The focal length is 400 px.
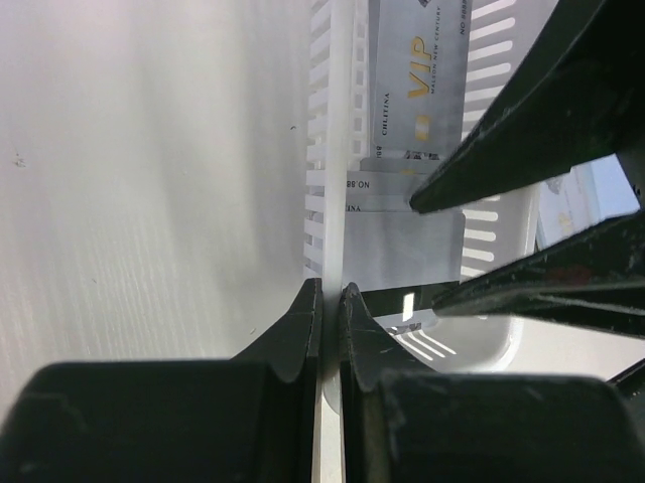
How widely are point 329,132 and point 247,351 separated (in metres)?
0.07

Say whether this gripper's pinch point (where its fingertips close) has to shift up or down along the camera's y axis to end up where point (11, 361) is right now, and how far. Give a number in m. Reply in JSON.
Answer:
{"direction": "down", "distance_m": 0.027}

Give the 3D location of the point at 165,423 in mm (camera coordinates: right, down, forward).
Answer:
(-13, 14, 31)

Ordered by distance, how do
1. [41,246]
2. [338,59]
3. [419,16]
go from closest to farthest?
[338,59]
[41,246]
[419,16]

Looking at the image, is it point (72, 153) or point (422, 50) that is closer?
point (72, 153)

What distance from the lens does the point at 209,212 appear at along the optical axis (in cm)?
18.4

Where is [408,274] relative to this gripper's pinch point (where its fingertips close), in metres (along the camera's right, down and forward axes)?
(0.038, -0.004, 0.039)

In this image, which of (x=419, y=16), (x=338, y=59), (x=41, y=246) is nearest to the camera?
(x=338, y=59)

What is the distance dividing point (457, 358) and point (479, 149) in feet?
0.32

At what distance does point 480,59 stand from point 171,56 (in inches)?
5.88

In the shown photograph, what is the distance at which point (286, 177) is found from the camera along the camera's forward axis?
0.651 feet

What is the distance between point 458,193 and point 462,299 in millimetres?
47

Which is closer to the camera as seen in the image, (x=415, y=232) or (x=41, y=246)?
(x=41, y=246)

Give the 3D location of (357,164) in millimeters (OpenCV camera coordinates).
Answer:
(13, -34, 174)

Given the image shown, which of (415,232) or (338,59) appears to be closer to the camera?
(338,59)

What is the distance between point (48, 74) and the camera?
0.522ft

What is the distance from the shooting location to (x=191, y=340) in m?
0.18

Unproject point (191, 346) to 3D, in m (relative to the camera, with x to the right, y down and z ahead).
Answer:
(-0.062, 0.048, 0.178)

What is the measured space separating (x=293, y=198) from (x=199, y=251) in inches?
2.07

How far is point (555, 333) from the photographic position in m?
0.29

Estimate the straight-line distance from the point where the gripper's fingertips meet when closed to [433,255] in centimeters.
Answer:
6.9

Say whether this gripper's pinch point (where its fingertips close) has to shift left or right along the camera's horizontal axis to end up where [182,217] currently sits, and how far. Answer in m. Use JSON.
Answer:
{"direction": "left", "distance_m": 0.067}

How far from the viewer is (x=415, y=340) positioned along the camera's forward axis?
0.623 ft

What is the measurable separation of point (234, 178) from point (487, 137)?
11.4 centimetres

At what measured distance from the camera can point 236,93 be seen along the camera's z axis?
192mm

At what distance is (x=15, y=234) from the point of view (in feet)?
0.50

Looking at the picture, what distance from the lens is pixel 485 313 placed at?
14.5 cm
